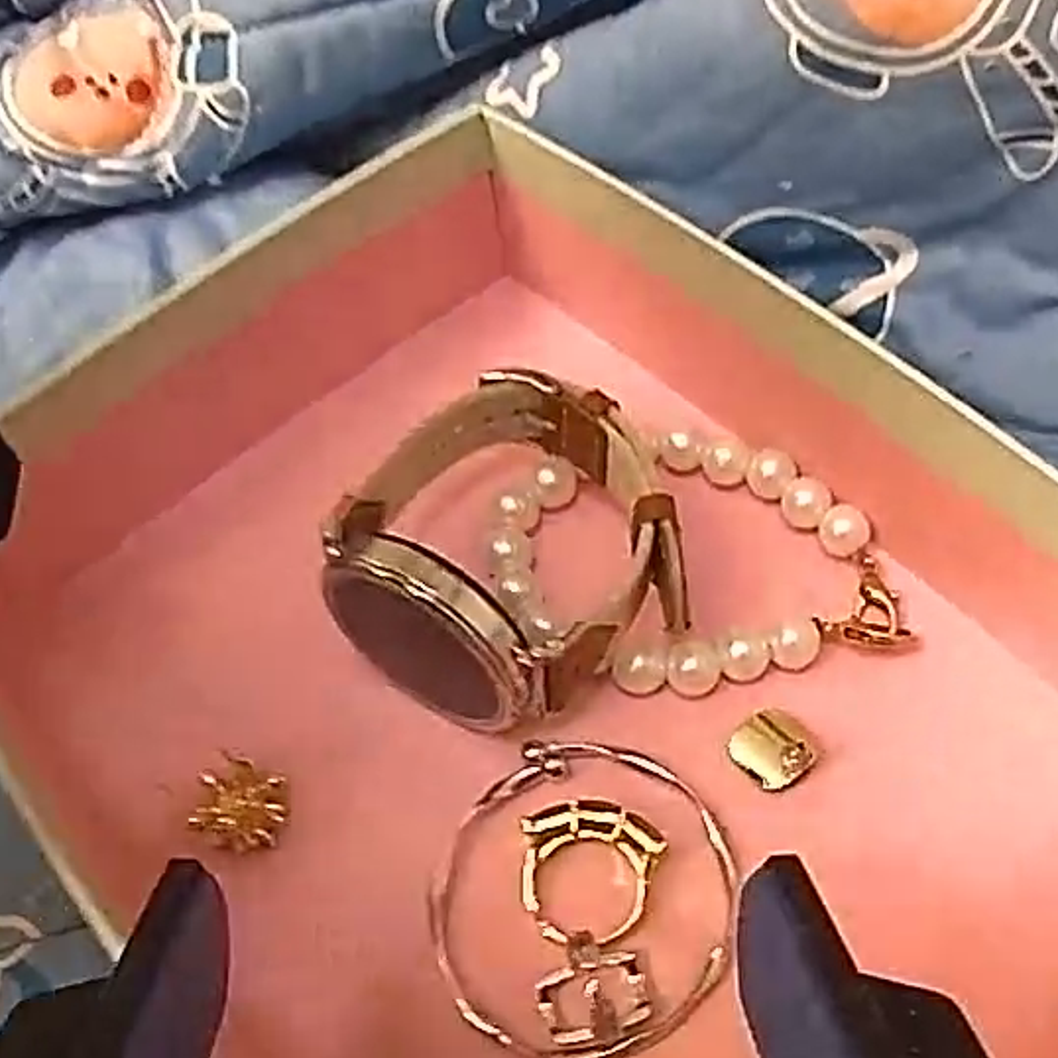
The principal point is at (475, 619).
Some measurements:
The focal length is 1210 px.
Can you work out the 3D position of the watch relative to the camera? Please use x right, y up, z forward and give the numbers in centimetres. (-1.1, -0.6, 19.0)
